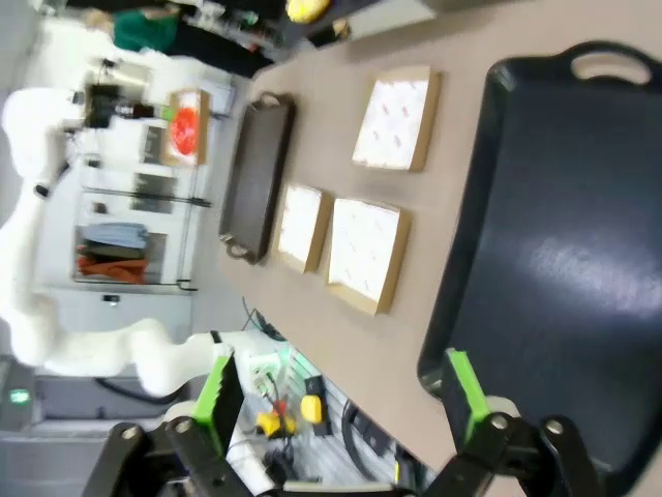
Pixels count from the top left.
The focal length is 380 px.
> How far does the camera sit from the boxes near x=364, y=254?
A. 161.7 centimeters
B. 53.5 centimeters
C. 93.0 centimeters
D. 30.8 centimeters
B.
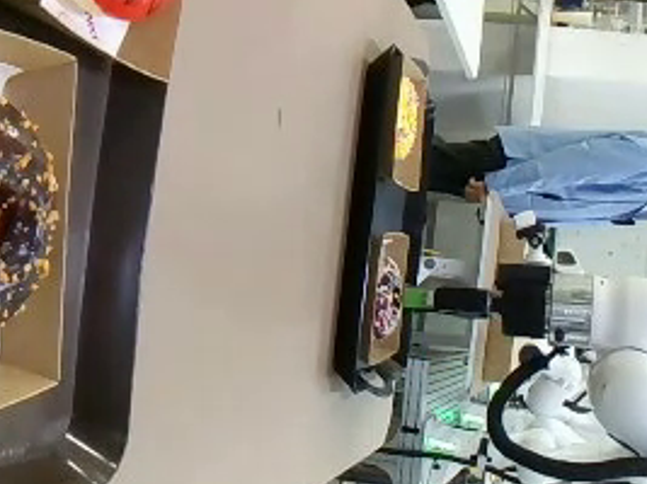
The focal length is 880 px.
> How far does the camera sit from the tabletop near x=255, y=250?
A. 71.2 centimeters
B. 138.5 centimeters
A.
